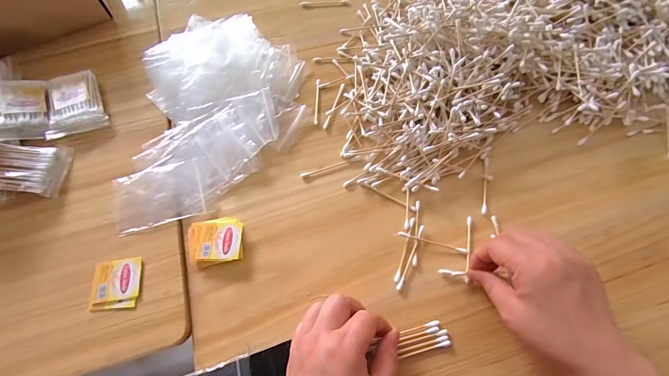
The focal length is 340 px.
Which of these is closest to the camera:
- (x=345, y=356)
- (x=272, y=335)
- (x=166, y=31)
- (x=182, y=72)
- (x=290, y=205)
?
(x=345, y=356)

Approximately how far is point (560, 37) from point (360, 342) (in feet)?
1.383

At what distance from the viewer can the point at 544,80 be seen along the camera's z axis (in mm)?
410

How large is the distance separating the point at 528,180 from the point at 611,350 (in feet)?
0.638

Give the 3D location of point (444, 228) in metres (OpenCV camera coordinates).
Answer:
(0.117, 0.043, 0.357)

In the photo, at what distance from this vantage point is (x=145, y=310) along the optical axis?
13.11 inches

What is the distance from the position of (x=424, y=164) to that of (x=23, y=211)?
440mm

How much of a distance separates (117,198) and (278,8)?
1.114ft

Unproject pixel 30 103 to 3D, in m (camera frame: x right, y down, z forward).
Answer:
(-0.364, -0.101, 0.429)

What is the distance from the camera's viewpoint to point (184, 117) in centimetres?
41.8

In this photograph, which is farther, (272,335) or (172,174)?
(172,174)

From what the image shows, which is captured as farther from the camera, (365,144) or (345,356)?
(365,144)

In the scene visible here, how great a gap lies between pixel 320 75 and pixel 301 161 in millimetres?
131

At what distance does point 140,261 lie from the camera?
0.354m

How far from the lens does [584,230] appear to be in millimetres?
355

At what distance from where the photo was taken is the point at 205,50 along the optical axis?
438 mm

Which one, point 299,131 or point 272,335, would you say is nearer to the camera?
point 272,335

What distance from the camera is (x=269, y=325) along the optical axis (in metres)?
0.325

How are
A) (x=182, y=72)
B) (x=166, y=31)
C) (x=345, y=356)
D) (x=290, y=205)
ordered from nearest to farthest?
(x=345, y=356)
(x=290, y=205)
(x=182, y=72)
(x=166, y=31)

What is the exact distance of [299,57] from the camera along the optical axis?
1.540 ft

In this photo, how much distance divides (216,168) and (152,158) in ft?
0.250

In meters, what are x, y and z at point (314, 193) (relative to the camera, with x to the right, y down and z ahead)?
(-0.022, 0.007, 0.386)

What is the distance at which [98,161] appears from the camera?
1.341ft
